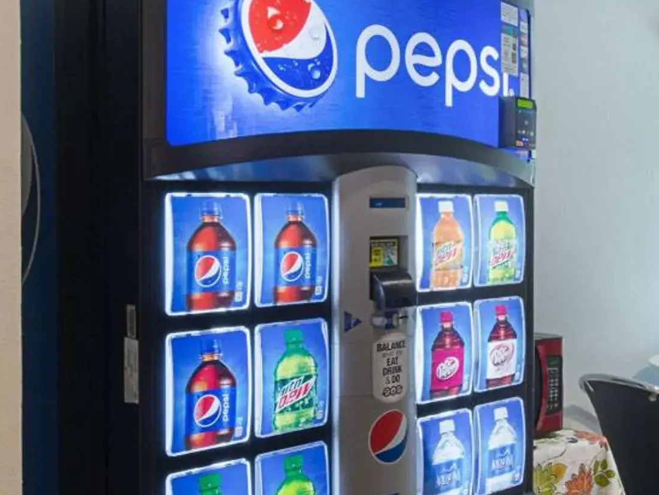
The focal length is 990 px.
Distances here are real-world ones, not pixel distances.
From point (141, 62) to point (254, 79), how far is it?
0.19 m

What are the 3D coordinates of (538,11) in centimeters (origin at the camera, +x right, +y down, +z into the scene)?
(80, -91, 371)

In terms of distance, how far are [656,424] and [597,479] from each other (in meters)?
0.30

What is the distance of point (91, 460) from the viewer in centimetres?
187

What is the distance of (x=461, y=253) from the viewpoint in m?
2.16

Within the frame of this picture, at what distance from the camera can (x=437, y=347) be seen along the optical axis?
6.98ft

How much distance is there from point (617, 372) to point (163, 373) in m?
2.83

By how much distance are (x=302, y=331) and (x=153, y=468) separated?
0.36m

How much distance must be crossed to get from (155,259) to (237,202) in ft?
0.60

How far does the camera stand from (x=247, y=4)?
179 cm

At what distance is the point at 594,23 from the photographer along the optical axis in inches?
156

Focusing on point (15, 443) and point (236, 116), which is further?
point (236, 116)

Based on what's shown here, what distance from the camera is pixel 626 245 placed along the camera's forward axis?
13.6ft

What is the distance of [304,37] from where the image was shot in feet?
6.03

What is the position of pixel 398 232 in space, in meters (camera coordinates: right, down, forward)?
(0.14, -0.03, 1.94)

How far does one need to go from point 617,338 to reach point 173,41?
290 centimetres

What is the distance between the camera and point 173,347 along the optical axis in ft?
5.84

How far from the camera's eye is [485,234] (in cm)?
221

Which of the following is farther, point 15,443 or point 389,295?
point 389,295

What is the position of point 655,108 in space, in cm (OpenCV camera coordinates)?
(146, -63, 427)
